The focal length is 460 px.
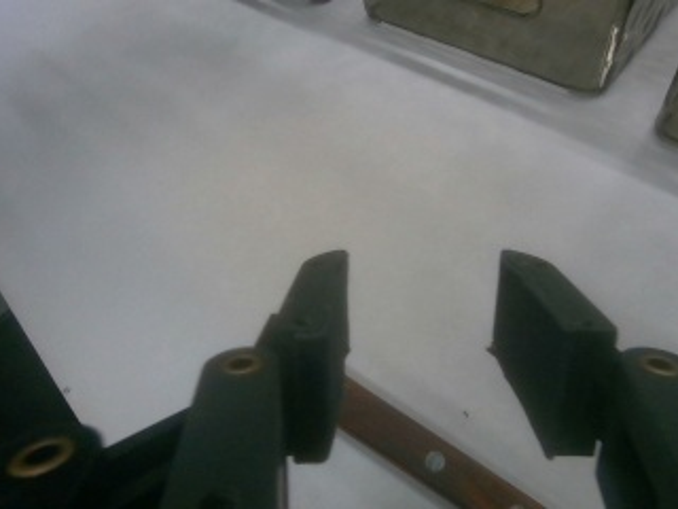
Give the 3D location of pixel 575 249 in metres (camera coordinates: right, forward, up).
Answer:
(0.092, 0.171, 0.002)

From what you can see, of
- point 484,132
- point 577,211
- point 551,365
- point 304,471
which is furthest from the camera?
point 484,132

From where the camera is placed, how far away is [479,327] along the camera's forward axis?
165mm

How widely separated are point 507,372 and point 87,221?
0.225 meters

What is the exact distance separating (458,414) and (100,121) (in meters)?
0.262

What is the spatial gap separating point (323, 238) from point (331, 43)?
140 millimetres

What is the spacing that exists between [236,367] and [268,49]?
0.261 metres

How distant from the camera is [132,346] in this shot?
0.198 meters

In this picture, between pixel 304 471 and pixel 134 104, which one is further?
pixel 134 104

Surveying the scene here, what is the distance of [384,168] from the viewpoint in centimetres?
21.6

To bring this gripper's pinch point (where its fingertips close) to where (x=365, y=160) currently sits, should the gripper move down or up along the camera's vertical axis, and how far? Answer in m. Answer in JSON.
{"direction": "up", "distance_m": 0.052}

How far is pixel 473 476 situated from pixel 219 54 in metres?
0.277

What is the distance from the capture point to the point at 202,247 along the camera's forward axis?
0.217 meters

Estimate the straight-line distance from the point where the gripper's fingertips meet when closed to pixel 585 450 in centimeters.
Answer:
5.1

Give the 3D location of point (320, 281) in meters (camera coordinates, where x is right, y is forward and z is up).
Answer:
(-0.003, 0.090, -0.005)

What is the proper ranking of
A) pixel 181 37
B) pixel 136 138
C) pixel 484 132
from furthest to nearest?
1. pixel 181 37
2. pixel 136 138
3. pixel 484 132

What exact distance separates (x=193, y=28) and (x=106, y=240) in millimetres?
170

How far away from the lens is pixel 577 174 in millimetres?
188

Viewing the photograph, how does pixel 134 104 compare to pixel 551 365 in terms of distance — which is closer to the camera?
pixel 551 365

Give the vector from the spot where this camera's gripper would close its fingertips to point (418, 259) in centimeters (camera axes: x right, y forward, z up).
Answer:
(1.3, 7.5, 0.4)

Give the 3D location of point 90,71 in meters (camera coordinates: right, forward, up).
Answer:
(-0.164, 0.320, 0.122)

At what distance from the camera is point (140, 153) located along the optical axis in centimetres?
26.3

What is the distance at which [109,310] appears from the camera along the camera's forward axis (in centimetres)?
21.2

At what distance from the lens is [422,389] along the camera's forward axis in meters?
0.159

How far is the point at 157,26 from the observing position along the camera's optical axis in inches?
13.04

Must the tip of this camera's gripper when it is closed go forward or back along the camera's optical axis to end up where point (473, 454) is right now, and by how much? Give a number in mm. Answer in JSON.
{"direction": "forward", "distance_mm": 33}

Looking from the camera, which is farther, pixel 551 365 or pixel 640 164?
pixel 640 164
